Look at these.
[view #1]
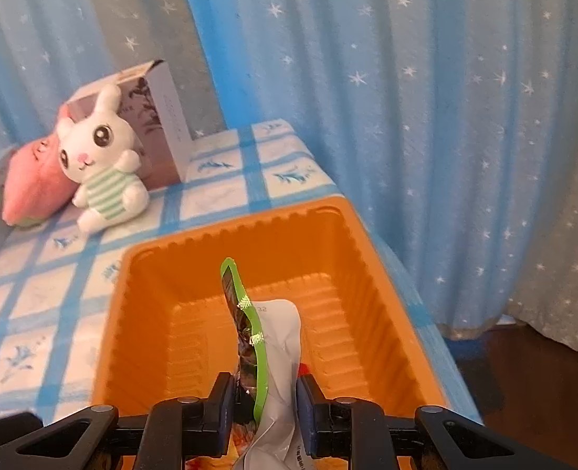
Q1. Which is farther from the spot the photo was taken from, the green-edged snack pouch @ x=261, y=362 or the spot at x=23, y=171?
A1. The spot at x=23, y=171

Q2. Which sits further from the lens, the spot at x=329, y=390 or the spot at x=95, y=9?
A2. The spot at x=95, y=9

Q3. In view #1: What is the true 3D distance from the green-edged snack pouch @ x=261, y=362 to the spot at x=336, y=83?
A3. 67.2 centimetres

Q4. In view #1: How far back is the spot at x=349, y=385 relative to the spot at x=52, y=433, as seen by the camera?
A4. 21.1 centimetres

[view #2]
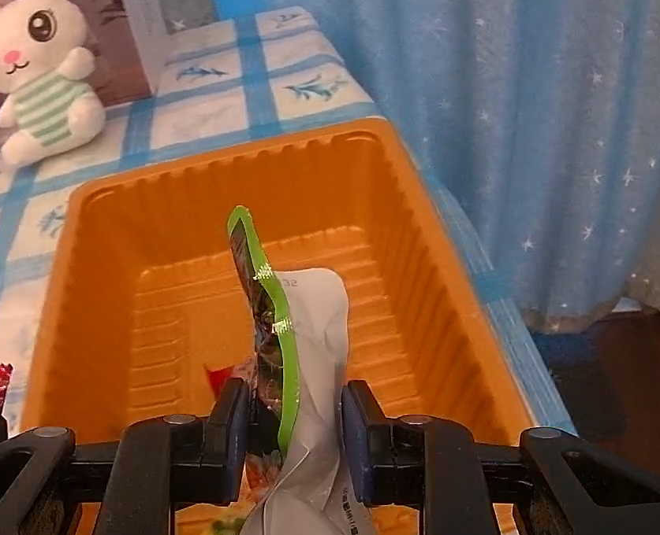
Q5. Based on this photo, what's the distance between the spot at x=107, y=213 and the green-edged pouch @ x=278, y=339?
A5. 27.7 centimetres

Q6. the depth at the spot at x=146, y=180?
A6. 37.0 centimetres

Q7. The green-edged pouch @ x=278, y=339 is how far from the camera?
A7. 13.7 centimetres

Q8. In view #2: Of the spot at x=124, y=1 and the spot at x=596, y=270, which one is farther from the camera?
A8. The spot at x=596, y=270

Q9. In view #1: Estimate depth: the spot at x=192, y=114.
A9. 74.3 centimetres

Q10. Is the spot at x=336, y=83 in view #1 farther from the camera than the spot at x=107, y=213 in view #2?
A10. Yep

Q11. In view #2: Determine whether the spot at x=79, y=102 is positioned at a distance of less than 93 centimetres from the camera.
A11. Yep

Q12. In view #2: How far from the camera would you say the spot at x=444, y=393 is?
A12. 27.3 centimetres

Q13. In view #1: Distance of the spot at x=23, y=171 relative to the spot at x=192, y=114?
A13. 34.2 centimetres

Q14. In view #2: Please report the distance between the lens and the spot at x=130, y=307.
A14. 37.2 centimetres

